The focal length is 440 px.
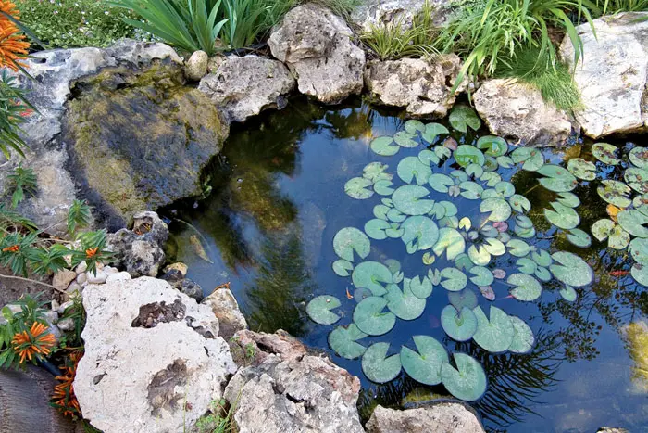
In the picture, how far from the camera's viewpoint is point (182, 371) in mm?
1978

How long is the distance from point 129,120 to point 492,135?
2937 millimetres

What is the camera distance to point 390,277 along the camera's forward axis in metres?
2.90

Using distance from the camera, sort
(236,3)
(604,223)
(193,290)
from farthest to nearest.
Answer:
(236,3), (604,223), (193,290)

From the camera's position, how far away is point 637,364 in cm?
260

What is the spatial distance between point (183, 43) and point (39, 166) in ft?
5.32

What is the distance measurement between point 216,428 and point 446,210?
7.10ft

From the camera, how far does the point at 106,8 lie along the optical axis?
4207 millimetres

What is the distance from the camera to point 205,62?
3.81m

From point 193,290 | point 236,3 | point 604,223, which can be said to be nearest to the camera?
point 193,290

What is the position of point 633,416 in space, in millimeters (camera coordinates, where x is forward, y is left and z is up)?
(2412, -1680, -1085)

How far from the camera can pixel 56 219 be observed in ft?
9.05

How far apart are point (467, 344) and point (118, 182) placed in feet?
8.14

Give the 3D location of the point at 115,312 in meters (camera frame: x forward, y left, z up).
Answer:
(2.13, 1.00, -0.46)

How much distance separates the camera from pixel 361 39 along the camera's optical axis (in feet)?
13.8

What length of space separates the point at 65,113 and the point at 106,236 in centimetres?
101

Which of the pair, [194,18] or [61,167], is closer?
[61,167]

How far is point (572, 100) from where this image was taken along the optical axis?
3787 mm

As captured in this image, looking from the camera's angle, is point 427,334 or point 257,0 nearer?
point 427,334

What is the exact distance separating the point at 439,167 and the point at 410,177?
31cm

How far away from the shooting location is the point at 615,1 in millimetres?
4082

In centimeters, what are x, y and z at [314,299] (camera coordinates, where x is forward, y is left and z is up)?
(284, 6, -53)
